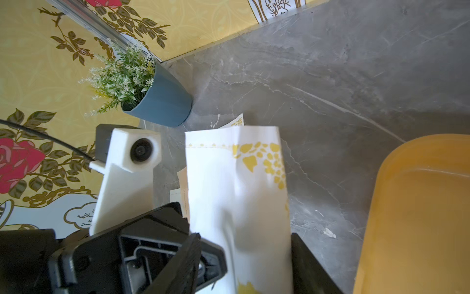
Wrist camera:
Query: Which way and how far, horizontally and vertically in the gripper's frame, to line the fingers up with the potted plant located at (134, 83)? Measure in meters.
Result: 0.216 m to the left and 0.049 m up
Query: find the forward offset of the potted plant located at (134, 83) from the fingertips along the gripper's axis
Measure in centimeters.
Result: 28.8 cm
